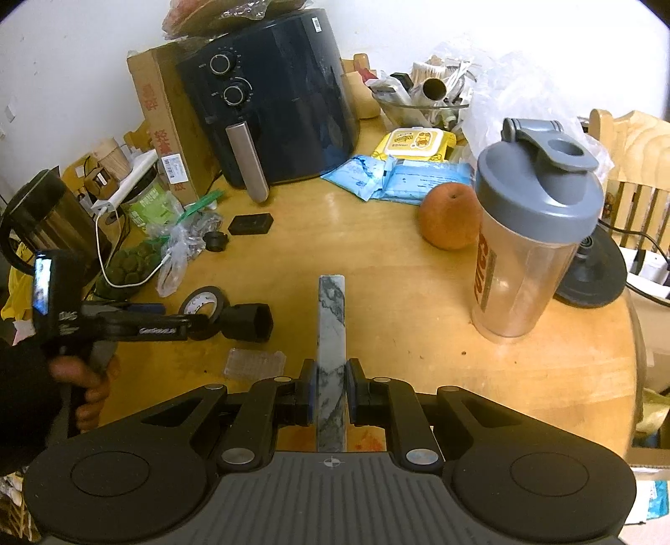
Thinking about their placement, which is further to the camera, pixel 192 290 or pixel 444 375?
pixel 192 290

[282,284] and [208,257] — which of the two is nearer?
[282,284]

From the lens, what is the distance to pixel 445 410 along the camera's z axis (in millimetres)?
80

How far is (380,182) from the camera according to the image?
436 mm

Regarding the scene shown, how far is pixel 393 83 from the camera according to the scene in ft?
1.292

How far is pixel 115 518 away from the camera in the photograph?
1.21 inches

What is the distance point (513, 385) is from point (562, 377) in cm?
5.6

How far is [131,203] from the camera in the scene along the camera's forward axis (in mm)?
478

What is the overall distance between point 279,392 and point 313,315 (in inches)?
10.07

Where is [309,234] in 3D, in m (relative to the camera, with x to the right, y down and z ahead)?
(-0.031, -0.079, 0.434)

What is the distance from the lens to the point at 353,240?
0.408m

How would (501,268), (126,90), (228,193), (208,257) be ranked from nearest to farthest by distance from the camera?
1. (501,268)
2. (208,257)
3. (228,193)
4. (126,90)

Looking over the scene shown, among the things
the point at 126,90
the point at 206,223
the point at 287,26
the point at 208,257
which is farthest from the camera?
the point at 126,90

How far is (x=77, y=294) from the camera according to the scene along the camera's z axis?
0.194 metres

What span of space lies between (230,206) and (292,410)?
1.686 ft

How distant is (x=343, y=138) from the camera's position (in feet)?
1.591

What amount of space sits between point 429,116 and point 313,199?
23.6 cm

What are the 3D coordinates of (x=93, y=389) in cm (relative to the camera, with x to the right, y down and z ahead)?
(-22.1, 9.1, 21.8)

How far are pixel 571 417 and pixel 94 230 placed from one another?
33.88 inches

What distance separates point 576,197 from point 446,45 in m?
0.562

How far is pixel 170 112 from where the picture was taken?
409mm

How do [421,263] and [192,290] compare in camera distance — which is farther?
[192,290]

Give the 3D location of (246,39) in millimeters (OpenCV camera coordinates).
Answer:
(-117, -345, 316)
